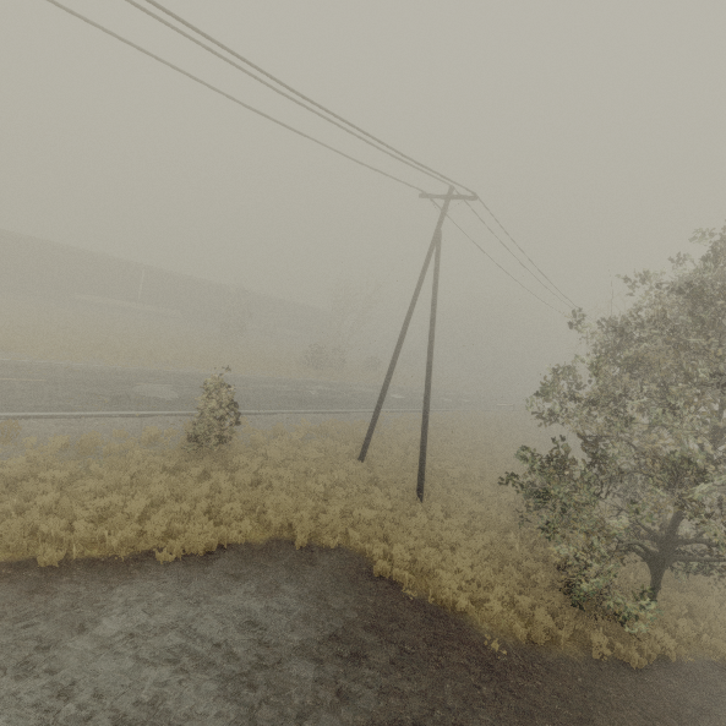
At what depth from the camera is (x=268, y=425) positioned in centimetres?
1961

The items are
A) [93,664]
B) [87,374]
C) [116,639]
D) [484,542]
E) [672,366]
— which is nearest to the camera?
[93,664]

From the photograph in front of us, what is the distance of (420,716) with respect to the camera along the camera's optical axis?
23.3ft

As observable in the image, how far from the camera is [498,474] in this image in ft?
67.0

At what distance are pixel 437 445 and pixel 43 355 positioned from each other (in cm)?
2201

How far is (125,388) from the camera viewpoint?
18.7 metres

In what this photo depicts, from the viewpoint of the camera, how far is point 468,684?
800cm

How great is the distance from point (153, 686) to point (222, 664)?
3.71 ft

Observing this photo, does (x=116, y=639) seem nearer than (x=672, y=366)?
Yes

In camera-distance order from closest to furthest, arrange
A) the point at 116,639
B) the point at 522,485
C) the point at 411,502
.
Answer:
the point at 116,639
the point at 522,485
the point at 411,502

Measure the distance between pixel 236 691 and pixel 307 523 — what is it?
16.0 feet

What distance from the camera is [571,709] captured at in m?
8.02

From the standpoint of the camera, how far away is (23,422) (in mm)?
13545

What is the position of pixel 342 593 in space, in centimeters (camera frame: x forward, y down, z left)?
(972, 579, 51)

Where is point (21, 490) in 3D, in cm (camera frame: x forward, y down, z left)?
(986, 320, 852)

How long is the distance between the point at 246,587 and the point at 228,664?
6.48 ft

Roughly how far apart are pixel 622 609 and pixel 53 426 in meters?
18.0

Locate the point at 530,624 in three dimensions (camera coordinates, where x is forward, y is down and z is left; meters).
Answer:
(9.78, 6.69, -4.28)

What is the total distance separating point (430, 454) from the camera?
71.8 ft

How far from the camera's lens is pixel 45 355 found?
21.2 meters

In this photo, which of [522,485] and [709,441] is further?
[522,485]

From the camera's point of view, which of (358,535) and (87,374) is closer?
(358,535)
